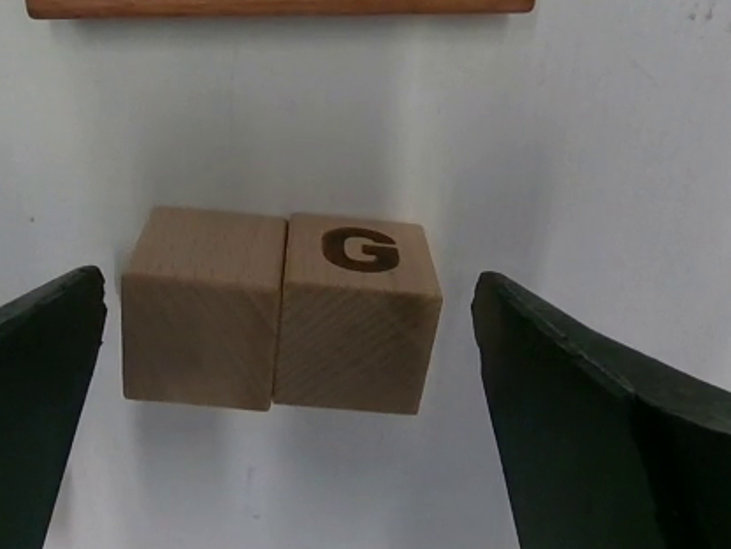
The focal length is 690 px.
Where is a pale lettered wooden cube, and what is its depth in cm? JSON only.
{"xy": [361, 294], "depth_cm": 12.7}
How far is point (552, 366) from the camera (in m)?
0.10
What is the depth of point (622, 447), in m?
0.08
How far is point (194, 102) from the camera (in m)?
0.14
